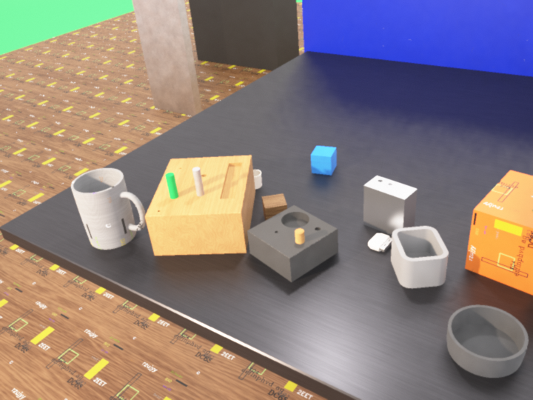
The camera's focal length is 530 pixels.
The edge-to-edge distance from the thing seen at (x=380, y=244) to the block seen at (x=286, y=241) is 4.9 cm.
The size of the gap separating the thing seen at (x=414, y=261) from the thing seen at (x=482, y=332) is 7.6 cm.
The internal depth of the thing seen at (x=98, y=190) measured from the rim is 10.8 cm.
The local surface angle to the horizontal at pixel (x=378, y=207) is 90 deg.
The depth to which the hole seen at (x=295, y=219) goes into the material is 1.4 cm.
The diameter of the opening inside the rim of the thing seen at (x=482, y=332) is 8.3 cm.
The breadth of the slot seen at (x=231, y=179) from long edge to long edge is 2.5 cm.
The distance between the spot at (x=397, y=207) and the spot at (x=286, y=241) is 18.5 cm.
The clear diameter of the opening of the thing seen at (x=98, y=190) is 7.8 cm.
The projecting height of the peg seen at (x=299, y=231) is 1.8 cm.
